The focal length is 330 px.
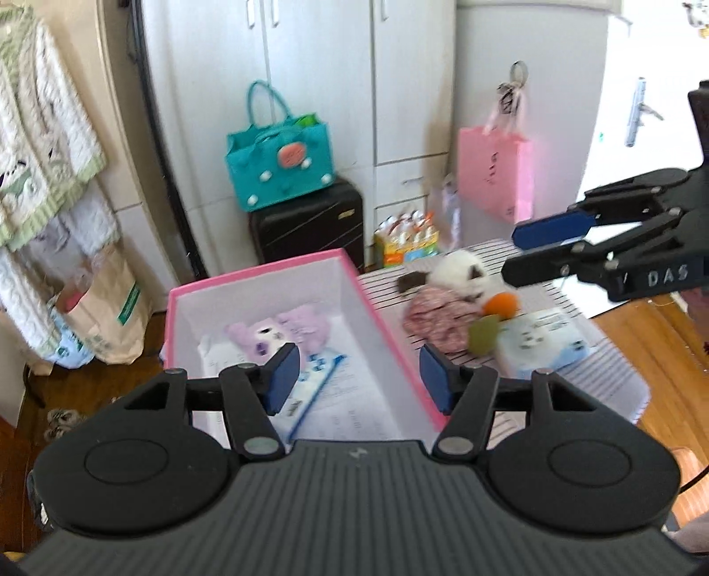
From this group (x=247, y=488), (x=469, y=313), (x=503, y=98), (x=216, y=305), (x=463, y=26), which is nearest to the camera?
(x=247, y=488)

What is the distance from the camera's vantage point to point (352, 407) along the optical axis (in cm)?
34.3

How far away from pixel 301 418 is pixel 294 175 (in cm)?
74.3

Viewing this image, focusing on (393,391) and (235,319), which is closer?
(393,391)

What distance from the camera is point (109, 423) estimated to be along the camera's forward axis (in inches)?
2.17

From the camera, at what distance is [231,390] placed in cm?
8.6

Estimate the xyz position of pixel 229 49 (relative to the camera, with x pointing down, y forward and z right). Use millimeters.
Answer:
(-656, 753, -373)

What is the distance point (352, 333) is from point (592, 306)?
1293 millimetres

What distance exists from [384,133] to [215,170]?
0.61 metres

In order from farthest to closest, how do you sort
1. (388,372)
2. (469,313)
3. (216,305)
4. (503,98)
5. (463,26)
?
(463,26), (503,98), (469,313), (216,305), (388,372)

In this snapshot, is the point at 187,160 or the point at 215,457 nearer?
the point at 215,457

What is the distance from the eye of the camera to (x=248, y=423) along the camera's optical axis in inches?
2.74

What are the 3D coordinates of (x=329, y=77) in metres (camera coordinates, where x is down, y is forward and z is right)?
(-0.633, 0.934, -0.087)

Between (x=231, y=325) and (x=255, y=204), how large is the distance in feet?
2.07

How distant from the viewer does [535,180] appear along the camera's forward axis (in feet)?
2.92

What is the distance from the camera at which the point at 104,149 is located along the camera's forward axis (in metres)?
0.82

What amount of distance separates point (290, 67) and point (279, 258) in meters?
0.60

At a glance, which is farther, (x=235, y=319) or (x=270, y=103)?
(x=270, y=103)

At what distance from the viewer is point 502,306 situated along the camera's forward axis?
1.378 ft

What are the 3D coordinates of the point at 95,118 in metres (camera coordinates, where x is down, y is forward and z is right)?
(-0.510, 0.742, -0.859)

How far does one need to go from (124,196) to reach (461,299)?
1.15 metres

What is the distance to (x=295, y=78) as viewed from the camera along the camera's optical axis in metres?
0.90

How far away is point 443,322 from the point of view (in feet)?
1.32
